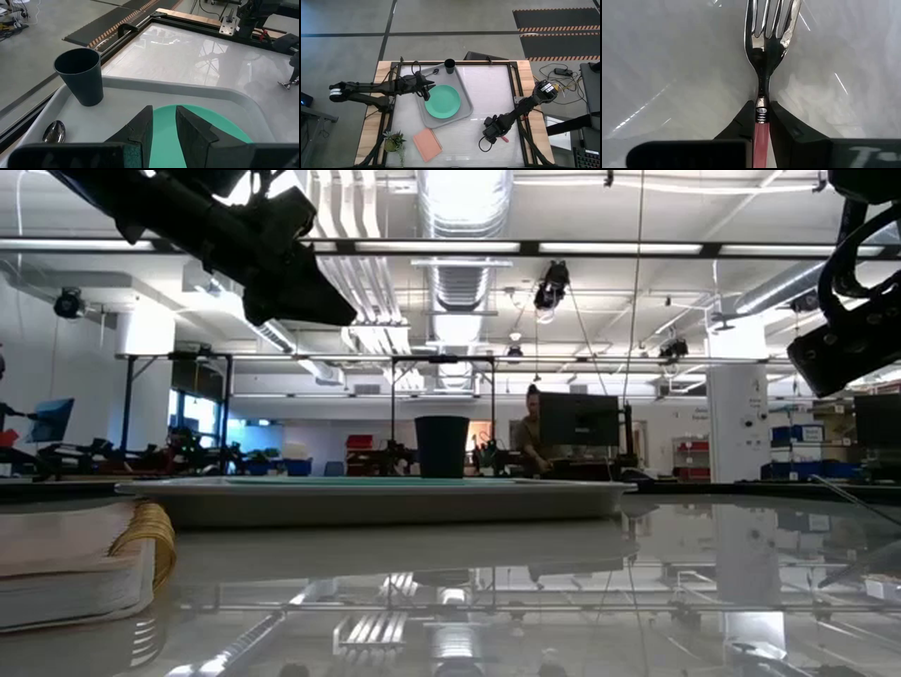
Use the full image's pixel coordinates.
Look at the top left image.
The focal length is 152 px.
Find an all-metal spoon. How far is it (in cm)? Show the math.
Position in the image: (54, 133)
Edges: (45, 131), (65, 131)
Size in the image = 65 - 45 = 20 px
True size: about 3.7 cm
Distance = focal length * true size / size in the image = 152 * 3.7 / 20 = 28.1 cm
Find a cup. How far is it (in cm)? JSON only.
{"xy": [80, 76], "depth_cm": 27.4}
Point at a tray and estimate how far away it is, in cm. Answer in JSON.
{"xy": [140, 91], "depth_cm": 38.9}
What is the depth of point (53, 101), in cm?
32.5
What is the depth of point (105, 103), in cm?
35.8
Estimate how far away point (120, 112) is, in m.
0.34
